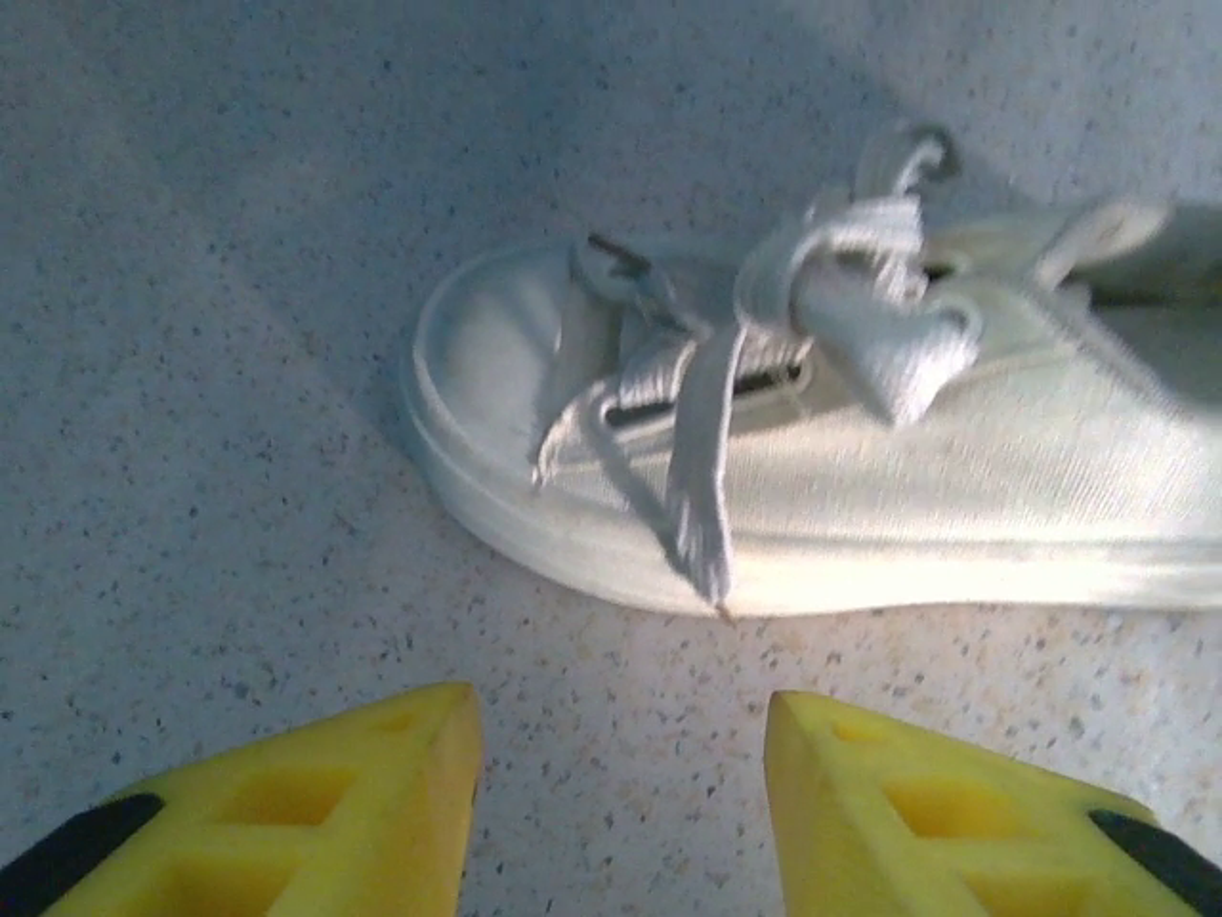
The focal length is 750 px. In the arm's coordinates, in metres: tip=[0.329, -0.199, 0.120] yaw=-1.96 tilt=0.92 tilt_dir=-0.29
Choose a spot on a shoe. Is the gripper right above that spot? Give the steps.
Shoe: at (804, 371)
Where the gripper would land: (677, 771)
Error right in the image ≈ 0.033 m
Error up in the image ≈ 0.073 m
Image right, in the arm's axes = (cos(yaw), sin(yaw)) = (cos(-1.96), sin(-1.96)) = (-0.379, -0.925)
Image up, in the arm's axes = (-sin(yaw), cos(yaw)) = (0.925, -0.379)
Move = error right * image right + error up * image up = 0.033 * (-0.379, -0.925) + 0.073 * (0.925, -0.379) = (0.055, -0.058) m
Target = tip + move = (0.329, -0.199) + (0.055, -0.058) = (0.384, -0.257) m
Distance to move = sqrt(0.055^2 + (-0.058)^2) = 0.080 m
Lined up (within 0.02 m)? 0.080 >= 0.02, so no
